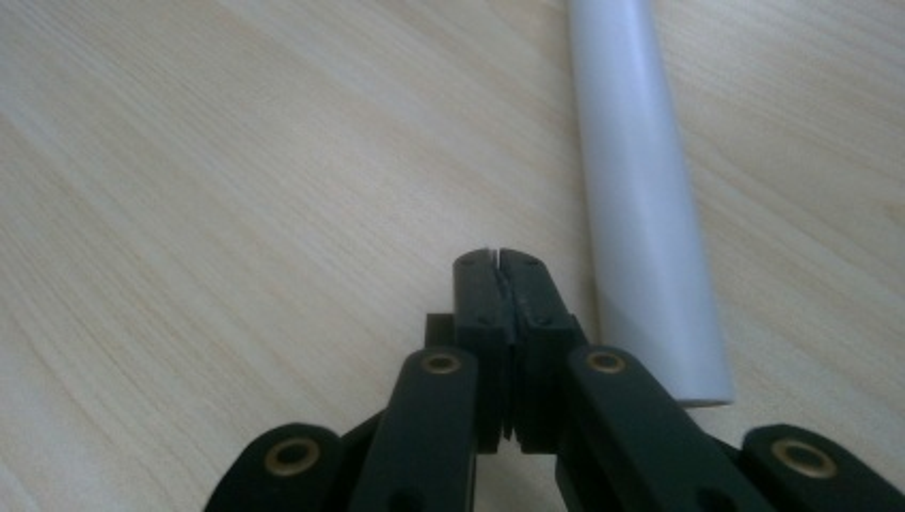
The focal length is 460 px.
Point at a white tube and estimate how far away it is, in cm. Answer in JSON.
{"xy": [654, 295], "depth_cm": 10.7}
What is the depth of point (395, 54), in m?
0.159
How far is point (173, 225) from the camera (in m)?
0.143
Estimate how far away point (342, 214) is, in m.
0.140
